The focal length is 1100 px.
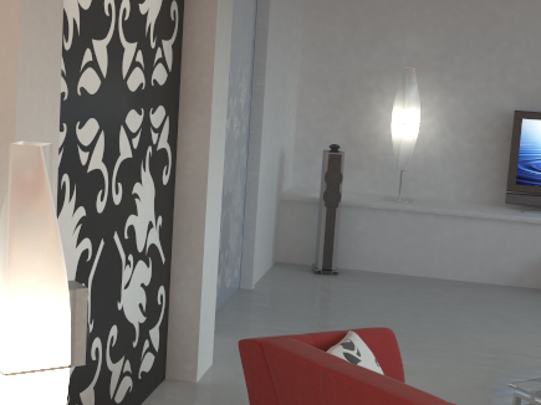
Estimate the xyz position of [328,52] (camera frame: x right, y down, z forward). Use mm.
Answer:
(564, -1446, 10646)

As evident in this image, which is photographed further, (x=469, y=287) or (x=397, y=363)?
(x=469, y=287)

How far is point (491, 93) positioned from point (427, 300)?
2292 mm

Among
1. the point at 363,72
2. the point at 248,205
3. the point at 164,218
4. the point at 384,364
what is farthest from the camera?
the point at 363,72

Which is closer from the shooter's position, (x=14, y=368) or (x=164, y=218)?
(x=14, y=368)

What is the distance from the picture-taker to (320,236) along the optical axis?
9.95m

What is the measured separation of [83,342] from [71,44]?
129 cm

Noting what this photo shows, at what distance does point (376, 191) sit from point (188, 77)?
4.54m

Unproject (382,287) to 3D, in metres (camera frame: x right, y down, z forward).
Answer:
(0.98, 0.75, 9.64)

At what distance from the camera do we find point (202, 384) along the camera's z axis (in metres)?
6.77

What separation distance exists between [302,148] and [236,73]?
250cm

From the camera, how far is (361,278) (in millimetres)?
9927

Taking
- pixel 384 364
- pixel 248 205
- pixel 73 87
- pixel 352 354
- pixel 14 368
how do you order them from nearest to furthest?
pixel 14 368 < pixel 73 87 < pixel 352 354 < pixel 384 364 < pixel 248 205

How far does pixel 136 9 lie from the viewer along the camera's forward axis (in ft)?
18.4

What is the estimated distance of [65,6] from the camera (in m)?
4.66

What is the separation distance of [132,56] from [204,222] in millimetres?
1378

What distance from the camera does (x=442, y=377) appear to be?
23.7ft

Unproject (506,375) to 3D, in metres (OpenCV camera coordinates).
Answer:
(1.57, 1.16, 7.34)

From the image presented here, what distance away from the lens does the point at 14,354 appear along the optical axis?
3509 millimetres

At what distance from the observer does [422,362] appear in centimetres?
752

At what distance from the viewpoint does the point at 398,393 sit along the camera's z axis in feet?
14.9

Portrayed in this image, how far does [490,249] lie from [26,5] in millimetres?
6937
